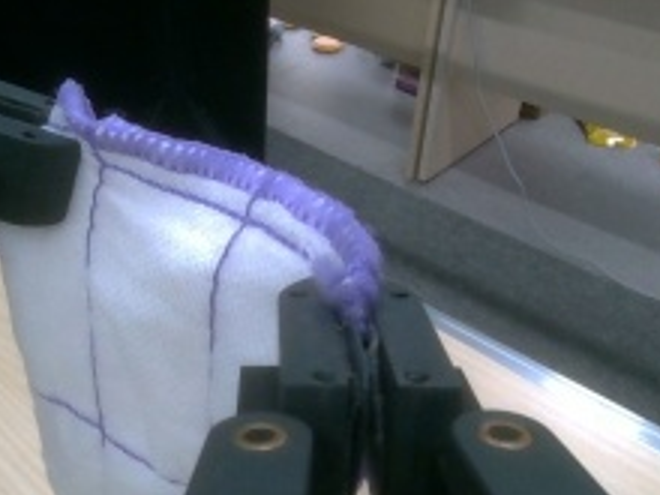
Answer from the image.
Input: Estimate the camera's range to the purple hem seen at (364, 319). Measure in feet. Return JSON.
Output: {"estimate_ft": 0.3}
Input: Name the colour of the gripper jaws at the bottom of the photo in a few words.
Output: Dark grey or black
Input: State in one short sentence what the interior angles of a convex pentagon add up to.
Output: They add up to 540 degrees.
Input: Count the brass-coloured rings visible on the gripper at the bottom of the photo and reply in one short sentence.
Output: There are two brass-coloured rings.
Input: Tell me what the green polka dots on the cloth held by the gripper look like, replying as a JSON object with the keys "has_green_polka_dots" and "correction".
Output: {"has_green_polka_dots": false, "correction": "The cloth has thin dark lines crossing it, not green polka dots."}
